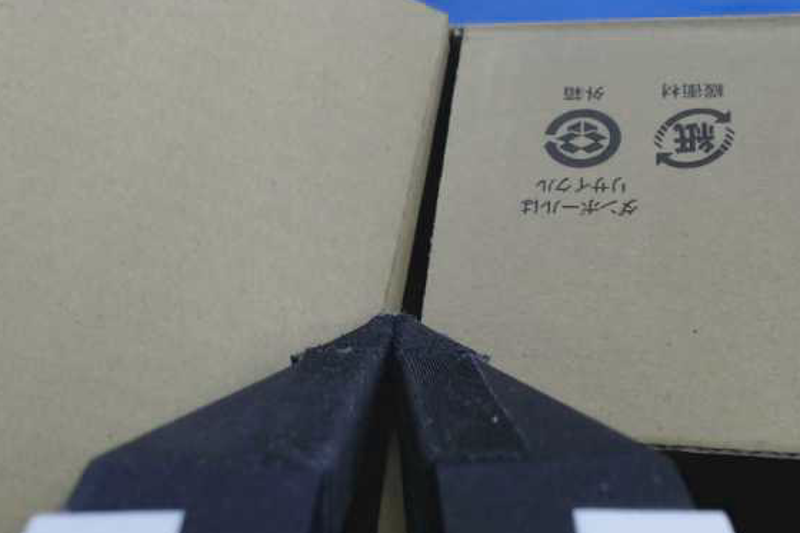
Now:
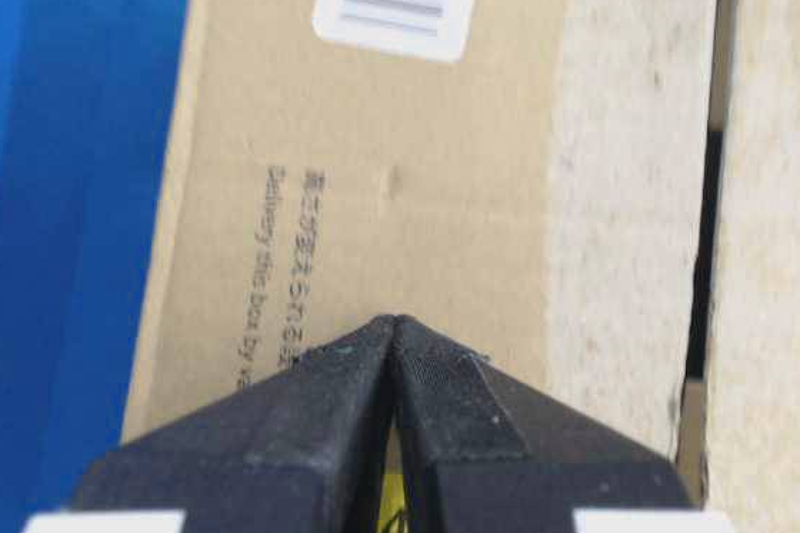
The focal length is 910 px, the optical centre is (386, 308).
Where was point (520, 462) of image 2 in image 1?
on the gripper
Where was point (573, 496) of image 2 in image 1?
on the gripper
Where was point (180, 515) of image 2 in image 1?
on the gripper
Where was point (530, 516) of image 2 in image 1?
on the gripper
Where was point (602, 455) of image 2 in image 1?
on the gripper
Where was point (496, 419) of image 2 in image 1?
on the gripper
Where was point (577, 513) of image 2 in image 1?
on the gripper
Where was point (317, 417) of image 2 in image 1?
on the gripper
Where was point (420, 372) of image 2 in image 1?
on the gripper
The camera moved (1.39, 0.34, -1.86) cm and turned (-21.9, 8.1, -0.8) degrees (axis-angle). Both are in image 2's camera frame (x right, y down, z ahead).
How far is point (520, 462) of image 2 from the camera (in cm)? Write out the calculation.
Match in image 1: it moves with the camera, so can't triangulate
Estimated depth ≈ 7.8 cm
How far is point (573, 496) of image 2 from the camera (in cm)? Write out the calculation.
Match in image 1: it moves with the camera, so can't triangulate
Estimated depth ≈ 7.3 cm
